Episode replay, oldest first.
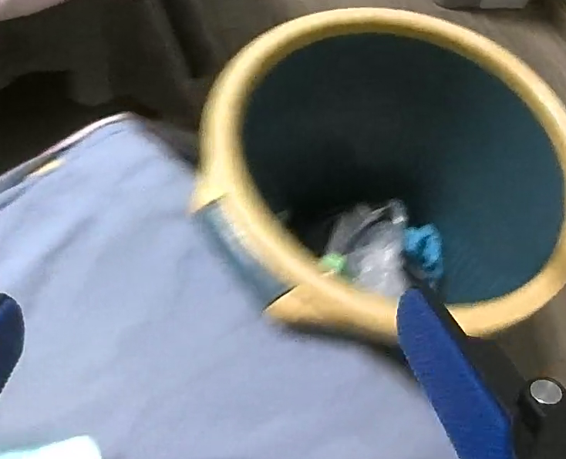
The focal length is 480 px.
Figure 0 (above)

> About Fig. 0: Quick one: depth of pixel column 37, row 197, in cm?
27.1 centimeters
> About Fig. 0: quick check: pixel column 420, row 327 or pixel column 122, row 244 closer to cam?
pixel column 420, row 327
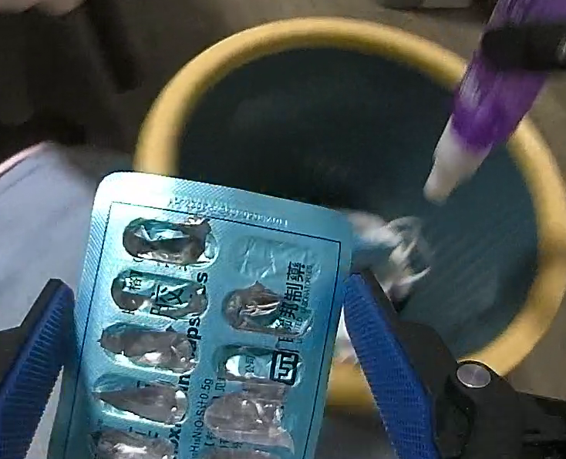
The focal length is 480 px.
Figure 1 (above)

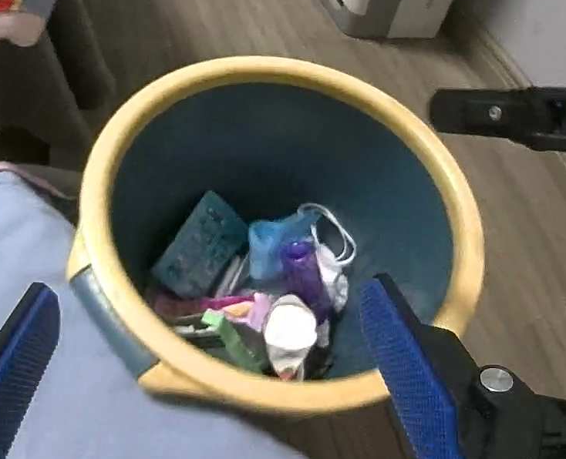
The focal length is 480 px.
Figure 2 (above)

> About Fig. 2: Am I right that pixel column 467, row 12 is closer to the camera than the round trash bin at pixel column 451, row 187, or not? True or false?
false
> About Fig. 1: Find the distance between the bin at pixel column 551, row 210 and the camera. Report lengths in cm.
26.5 centimeters
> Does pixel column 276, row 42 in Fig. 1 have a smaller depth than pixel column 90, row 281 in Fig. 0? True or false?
false
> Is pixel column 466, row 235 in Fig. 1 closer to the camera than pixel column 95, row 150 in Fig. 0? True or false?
false
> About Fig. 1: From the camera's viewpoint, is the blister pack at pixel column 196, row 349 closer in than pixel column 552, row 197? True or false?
true
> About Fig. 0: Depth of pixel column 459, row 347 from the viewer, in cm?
9.0 centimeters
